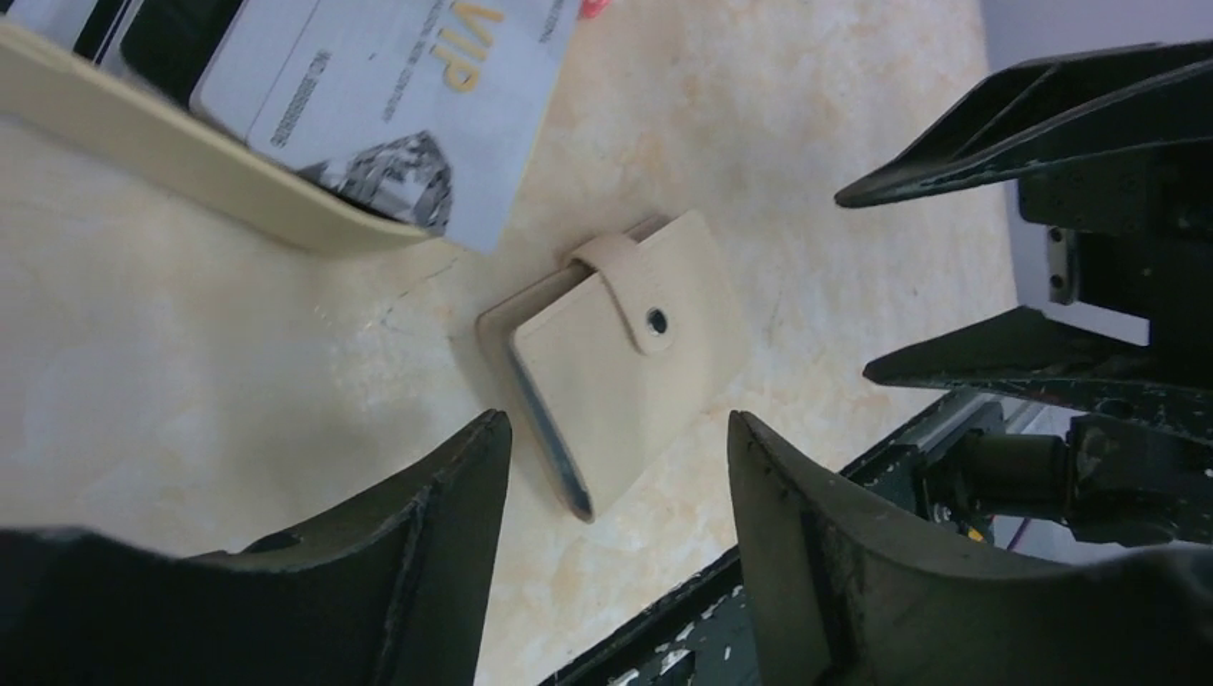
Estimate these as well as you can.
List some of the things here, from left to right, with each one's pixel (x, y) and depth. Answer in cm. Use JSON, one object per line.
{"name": "beige card holder", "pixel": [56, 90], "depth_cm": 10.7}
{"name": "beige card holder", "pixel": [611, 356], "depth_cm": 20.7}

